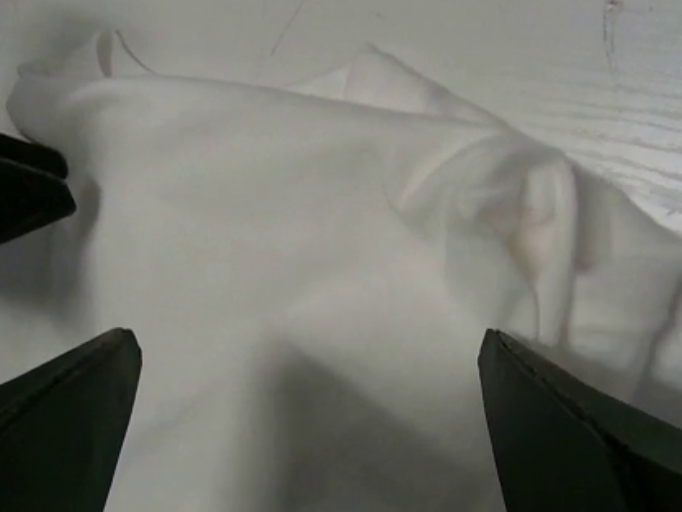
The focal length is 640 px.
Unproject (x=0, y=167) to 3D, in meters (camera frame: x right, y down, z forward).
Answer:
(-0.113, -0.029, 0.212)

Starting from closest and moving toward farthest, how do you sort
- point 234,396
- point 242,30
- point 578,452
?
1. point 578,452
2. point 234,396
3. point 242,30

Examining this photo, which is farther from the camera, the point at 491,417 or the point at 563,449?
the point at 491,417

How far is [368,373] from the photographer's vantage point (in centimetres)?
18.0

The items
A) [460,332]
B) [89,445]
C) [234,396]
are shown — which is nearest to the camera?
[89,445]

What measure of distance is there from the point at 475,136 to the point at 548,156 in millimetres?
21

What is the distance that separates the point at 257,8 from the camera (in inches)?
9.42

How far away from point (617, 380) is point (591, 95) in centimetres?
7.1

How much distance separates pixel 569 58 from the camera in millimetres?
167

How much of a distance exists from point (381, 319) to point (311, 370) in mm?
30

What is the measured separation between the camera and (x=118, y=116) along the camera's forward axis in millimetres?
266

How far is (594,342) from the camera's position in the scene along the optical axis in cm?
14.7

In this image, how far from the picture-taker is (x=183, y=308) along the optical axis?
23.2 cm

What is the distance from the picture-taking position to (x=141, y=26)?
28.5 cm

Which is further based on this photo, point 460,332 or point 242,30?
point 242,30

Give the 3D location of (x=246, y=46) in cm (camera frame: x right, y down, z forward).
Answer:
(-3.6, -7.9, 24.2)

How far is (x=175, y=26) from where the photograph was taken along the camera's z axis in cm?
27.0

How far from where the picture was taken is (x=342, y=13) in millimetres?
214

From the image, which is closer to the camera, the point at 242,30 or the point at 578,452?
the point at 578,452

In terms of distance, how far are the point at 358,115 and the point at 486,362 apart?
0.280 ft

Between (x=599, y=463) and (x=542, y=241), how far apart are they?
0.257ft

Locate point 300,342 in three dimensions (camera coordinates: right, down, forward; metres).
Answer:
(-0.013, 0.027, 0.198)

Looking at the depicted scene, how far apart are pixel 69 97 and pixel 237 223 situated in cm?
12.5
